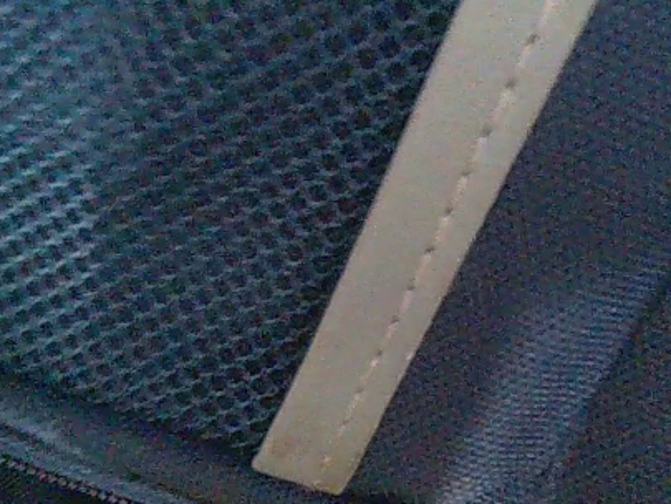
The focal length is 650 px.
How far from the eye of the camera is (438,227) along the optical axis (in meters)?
0.068

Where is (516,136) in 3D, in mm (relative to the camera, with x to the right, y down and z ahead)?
(18, -12, 65)

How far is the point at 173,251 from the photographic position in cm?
7.2

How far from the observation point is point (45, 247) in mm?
75

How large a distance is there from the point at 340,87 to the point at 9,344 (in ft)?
0.155

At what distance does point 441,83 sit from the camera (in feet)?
0.211

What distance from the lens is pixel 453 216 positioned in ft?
0.221

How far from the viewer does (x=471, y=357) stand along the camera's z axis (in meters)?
0.072

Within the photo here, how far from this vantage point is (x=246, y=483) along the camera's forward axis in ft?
0.235

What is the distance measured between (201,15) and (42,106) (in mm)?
19

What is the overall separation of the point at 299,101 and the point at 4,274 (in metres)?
0.038

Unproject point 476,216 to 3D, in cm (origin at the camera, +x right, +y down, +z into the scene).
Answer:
(1.5, -0.4, 6.8)

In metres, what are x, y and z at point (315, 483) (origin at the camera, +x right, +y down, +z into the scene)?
(-0.002, 0.027, 0.075)

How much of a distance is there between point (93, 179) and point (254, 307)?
21mm

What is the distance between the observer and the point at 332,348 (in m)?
0.072

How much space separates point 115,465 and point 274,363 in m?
0.020

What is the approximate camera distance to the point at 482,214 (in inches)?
2.66
